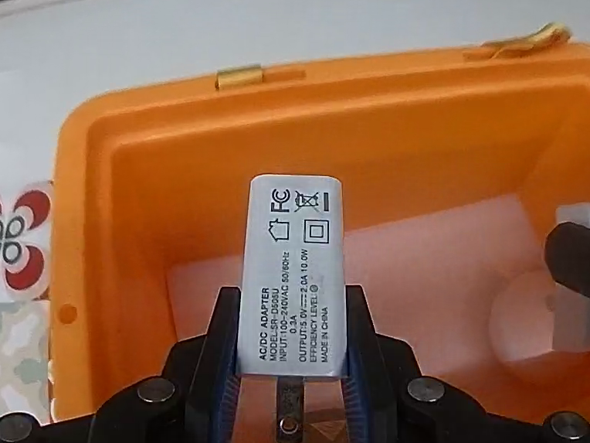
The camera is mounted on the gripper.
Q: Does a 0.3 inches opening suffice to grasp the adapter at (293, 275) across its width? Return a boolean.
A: false
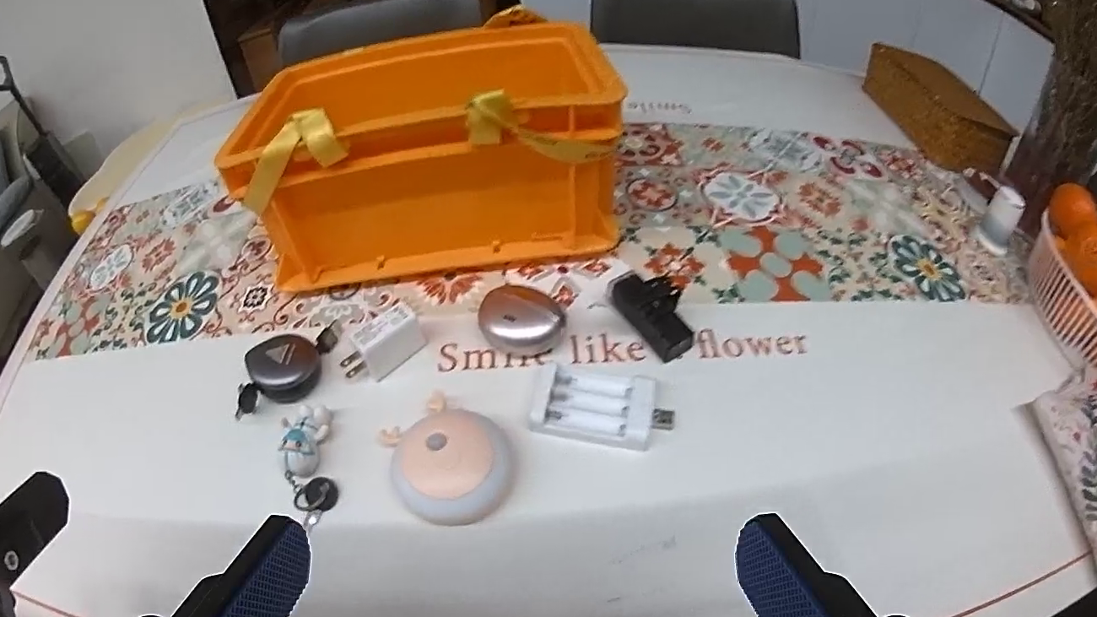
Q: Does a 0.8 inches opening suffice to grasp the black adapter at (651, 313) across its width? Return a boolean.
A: false
